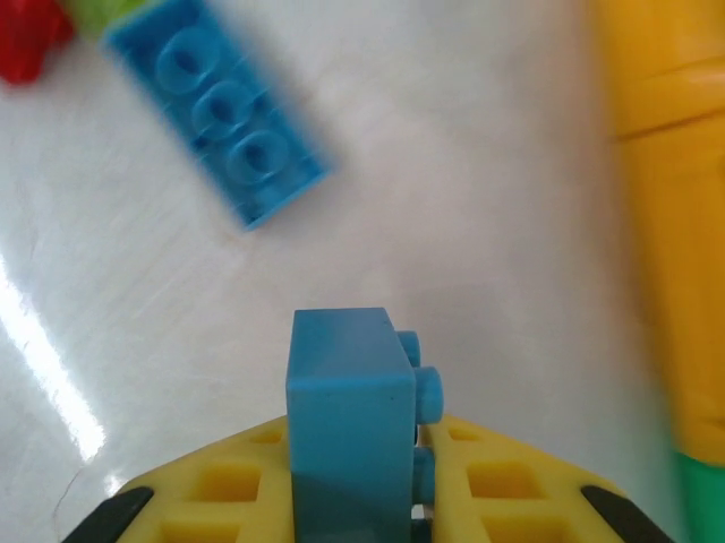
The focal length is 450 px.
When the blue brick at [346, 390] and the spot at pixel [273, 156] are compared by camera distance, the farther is the spot at pixel [273, 156].
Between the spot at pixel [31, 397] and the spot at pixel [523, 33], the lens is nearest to the spot at pixel [31, 397].
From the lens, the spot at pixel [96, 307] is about 14.4 cm away.
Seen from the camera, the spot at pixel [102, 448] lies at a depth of 14.6 cm.
